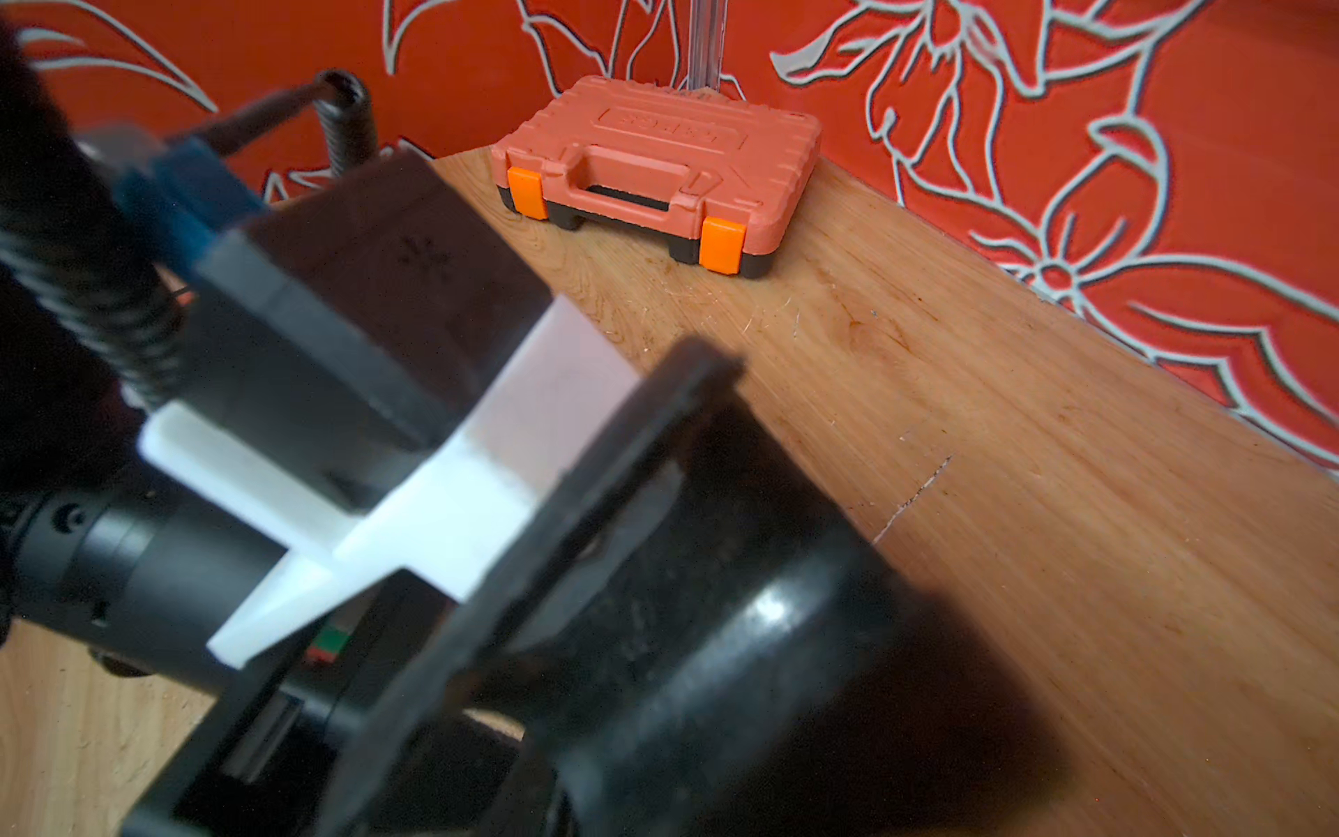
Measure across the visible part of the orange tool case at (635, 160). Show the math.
Real size ≈ 27.0 cm
Edge pixels: (517, 129), (797, 203)
Size in the image = sqrt((797 - 517)^2 + (203 - 129)^2) = 290 px
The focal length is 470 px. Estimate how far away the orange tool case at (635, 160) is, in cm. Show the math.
Depth = focal length * real size / size in the image = 470 * 27.0 / 290 = 43.8 cm
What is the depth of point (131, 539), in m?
0.097
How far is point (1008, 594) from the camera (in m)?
0.249
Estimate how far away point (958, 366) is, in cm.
34.4
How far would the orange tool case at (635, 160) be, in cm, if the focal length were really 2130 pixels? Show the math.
Depth = focal length * real size / size in the image = 2130 * 27.0 / 290 = 198.3 cm
